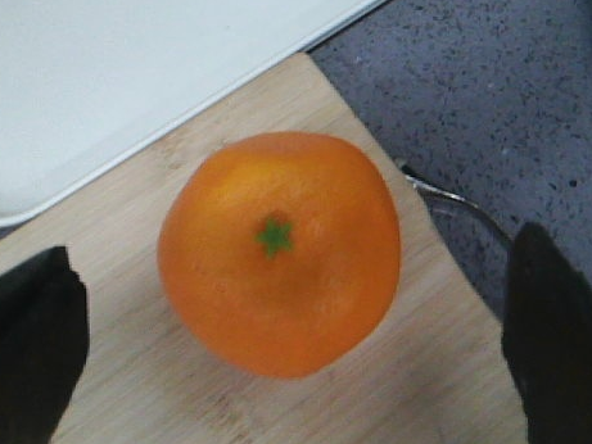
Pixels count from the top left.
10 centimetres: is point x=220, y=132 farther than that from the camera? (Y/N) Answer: Y
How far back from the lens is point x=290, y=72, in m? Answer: approximately 0.252 metres
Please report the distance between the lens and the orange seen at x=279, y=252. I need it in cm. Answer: approximately 17.8 centimetres
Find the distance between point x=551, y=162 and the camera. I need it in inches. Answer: approximately 9.7 inches
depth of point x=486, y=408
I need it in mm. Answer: approximately 215 millimetres
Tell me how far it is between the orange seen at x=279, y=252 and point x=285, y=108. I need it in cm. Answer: approximately 8.7 centimetres
